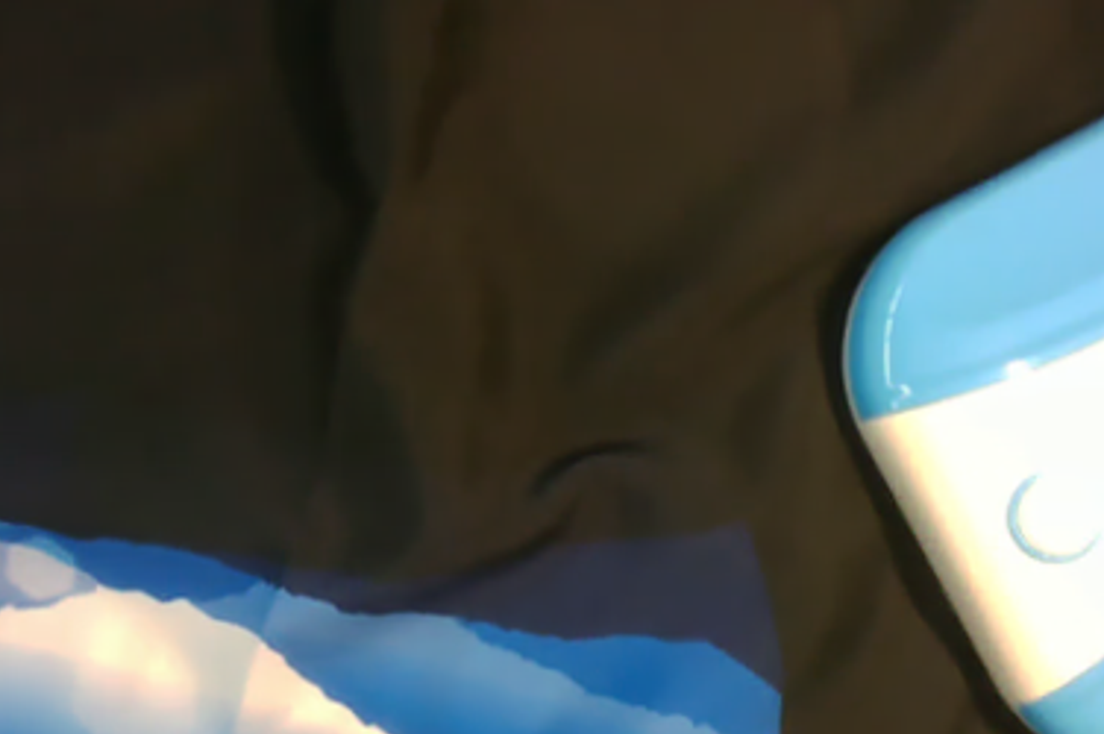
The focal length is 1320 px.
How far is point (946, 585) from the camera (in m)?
0.368
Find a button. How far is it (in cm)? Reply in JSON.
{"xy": [1049, 509], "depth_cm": 35.4}
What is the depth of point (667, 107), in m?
0.374
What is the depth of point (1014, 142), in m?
0.387
